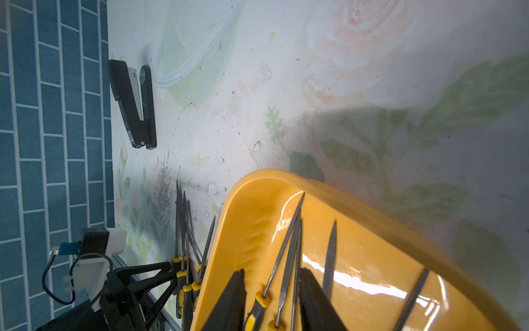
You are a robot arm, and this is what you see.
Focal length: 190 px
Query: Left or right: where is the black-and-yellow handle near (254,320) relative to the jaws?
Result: Left for the black-and-yellow handle near (254,320).
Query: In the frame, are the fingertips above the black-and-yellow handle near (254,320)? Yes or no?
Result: Yes.
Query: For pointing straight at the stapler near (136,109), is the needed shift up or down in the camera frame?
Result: It's up.
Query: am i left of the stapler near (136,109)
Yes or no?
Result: No.
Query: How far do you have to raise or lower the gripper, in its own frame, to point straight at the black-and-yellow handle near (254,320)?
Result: Estimate: 0.131 meters down.
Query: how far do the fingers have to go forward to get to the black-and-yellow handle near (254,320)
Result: 0.047 meters along the approach axis.
